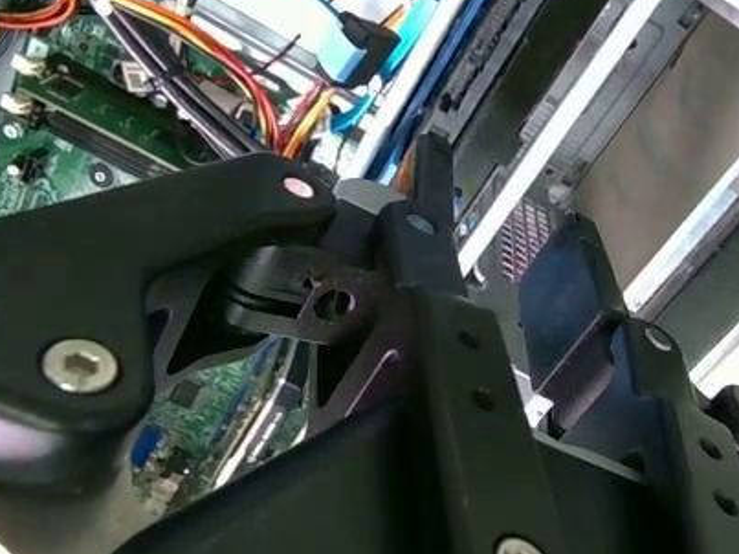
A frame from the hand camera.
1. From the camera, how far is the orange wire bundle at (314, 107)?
Approximately 27 cm.
